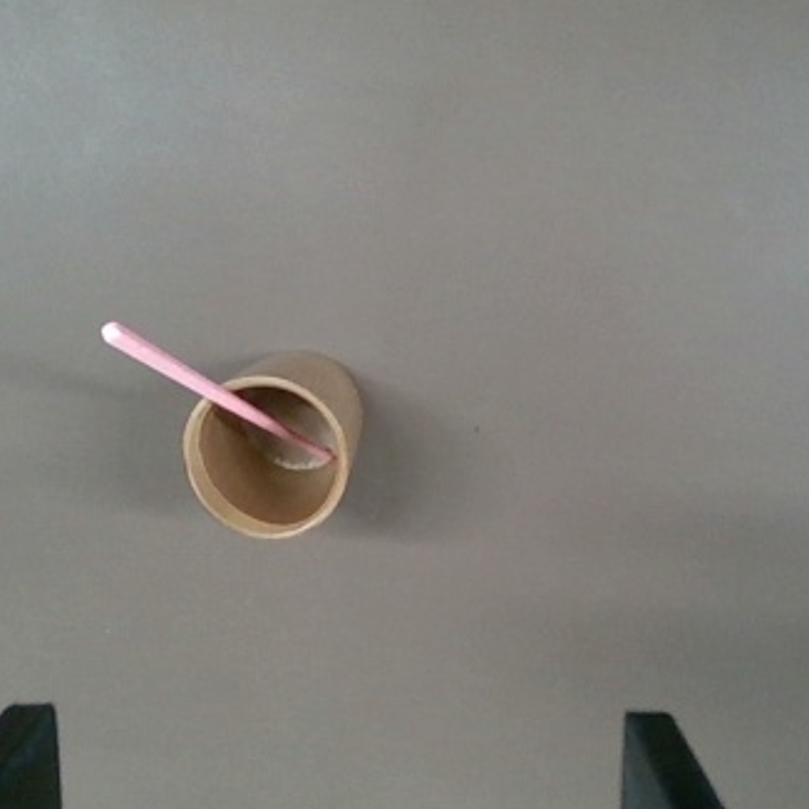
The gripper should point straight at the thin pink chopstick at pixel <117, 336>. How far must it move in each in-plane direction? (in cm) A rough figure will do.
10 cm to the left and 5 cm up
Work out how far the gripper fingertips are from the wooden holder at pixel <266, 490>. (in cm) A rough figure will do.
Around 38 cm
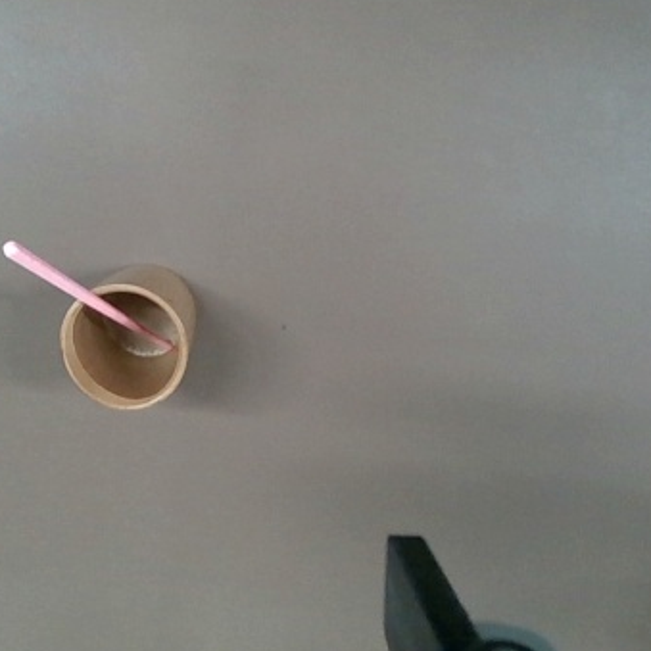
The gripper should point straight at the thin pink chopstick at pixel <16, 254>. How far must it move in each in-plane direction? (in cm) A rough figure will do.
9 cm to the left and 5 cm up
